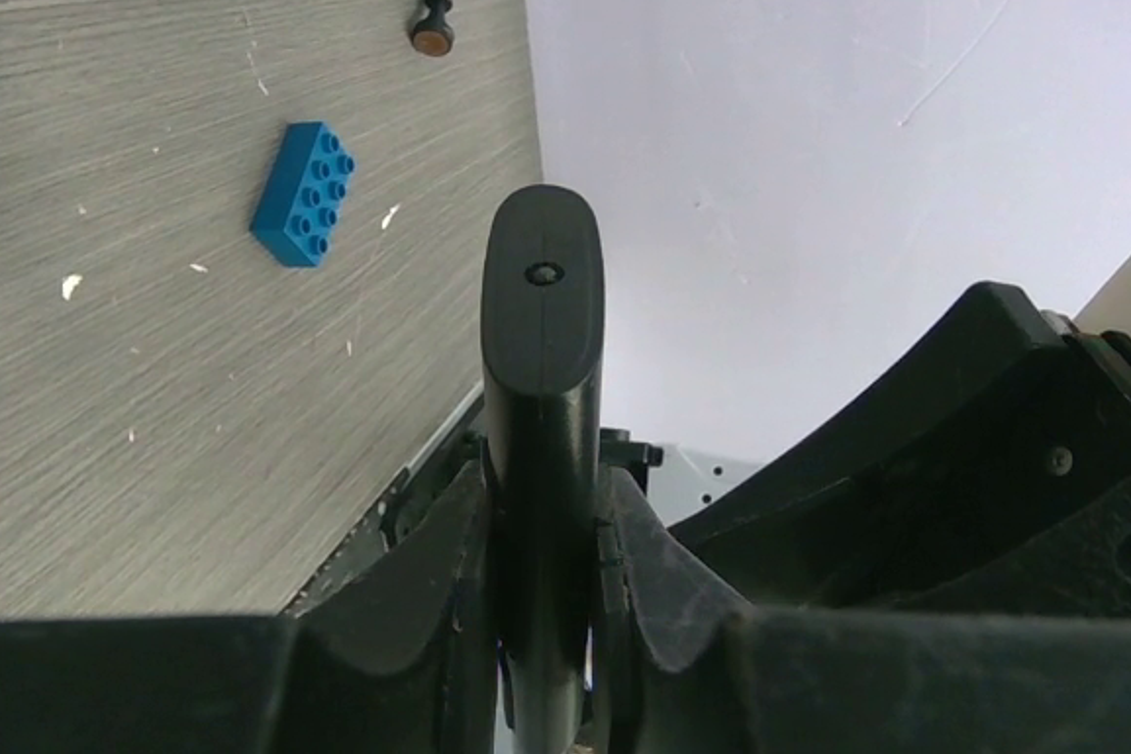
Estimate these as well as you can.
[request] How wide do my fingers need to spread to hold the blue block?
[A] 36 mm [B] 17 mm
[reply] A
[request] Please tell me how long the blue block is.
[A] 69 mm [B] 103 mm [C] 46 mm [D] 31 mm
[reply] A
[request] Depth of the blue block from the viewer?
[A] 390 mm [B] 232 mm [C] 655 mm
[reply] A
